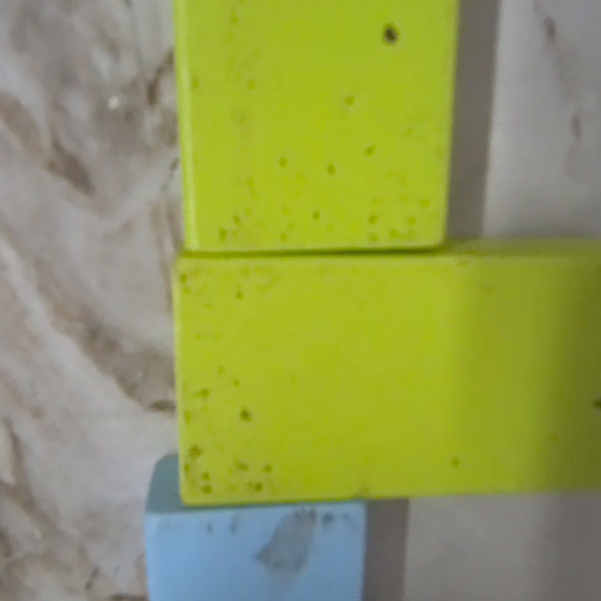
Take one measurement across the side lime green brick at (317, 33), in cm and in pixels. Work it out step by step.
Physical span ≈ 2.9 cm
Endpoints: (176, 33), (456, 33)
Span in the image = 456 − 176 = 280 px
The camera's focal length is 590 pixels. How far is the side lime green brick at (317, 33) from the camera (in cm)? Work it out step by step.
Depth = focal length × physical span ÷ span in the image = 590 × 2.9 ÷ 280 = 6.1 cm
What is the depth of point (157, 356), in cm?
8.3
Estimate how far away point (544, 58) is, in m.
0.076
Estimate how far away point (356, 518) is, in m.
0.075
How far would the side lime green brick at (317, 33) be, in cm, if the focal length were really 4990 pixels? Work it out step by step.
Depth = focal length × physical span ÷ span in the image = 4990 × 2.9 ÷ 280 = 51.7 cm
